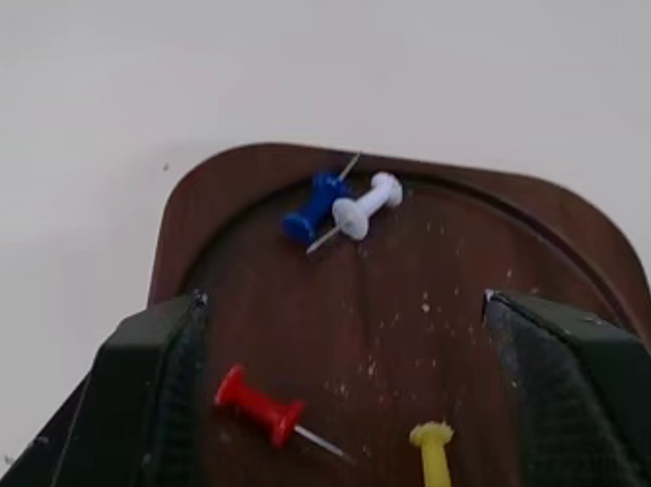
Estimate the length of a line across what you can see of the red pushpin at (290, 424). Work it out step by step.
Actual size ≈ 2.4 cm
Edge pixels: (222, 384), (349, 459)
Apparent size = sqrt((349 - 222)^2 + (459 - 384)^2) = 147 px
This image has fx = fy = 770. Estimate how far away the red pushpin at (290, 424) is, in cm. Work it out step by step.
Depth = focal length * actual size / apparent size = 770 * 2.4 / 147 = 12.6 cm
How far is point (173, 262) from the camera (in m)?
0.14
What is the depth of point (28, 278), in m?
0.14
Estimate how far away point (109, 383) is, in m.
0.07
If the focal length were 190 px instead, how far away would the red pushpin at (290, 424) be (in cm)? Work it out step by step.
Depth = focal length * actual size / apparent size = 190 * 2.4 / 147 = 3.1 cm
